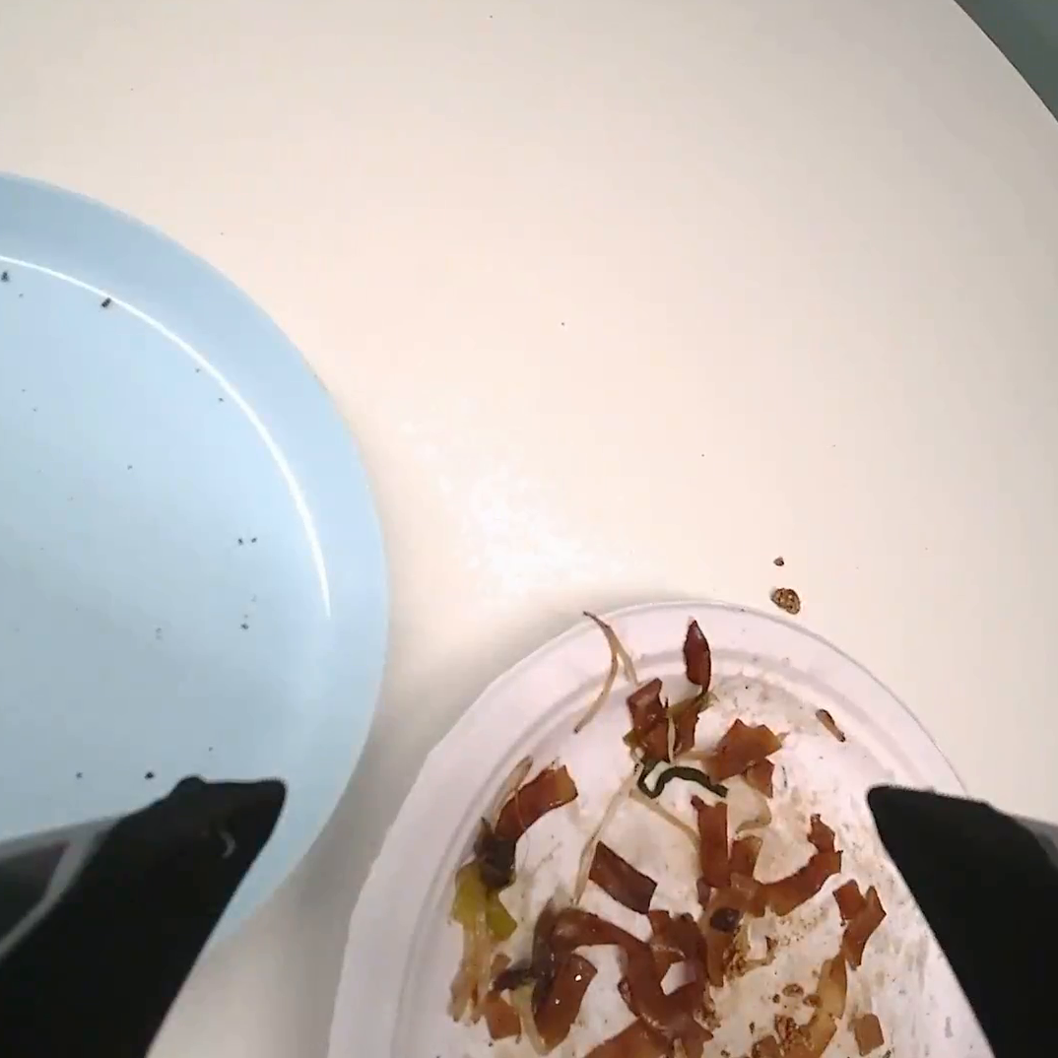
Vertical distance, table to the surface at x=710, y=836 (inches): 0.0
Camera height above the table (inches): 9.0
